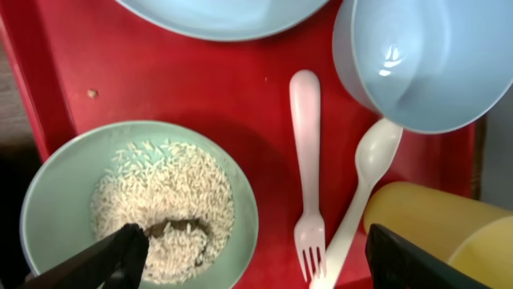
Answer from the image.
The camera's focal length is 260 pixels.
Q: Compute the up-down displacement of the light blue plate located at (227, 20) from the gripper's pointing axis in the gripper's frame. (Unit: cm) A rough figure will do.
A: 7 centimeters up.
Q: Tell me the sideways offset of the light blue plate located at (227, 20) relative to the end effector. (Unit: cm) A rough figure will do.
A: For the light blue plate located at (227, 20): 2 centimeters to the left.
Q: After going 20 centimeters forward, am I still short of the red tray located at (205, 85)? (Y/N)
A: N
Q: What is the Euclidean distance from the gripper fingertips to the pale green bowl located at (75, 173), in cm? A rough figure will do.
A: That's about 11 centimeters.
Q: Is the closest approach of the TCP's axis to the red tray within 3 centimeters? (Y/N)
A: N
